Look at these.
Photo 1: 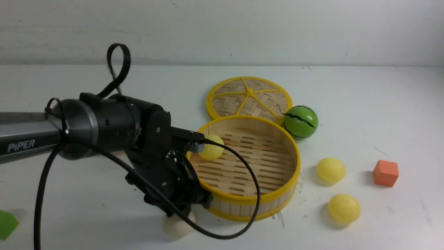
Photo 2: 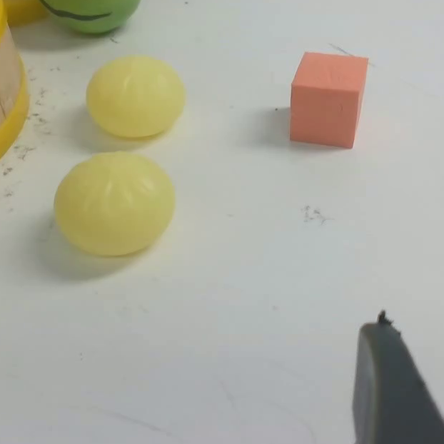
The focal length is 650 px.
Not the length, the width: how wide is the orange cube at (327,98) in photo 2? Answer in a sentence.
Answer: It's about 1.4 inches across.
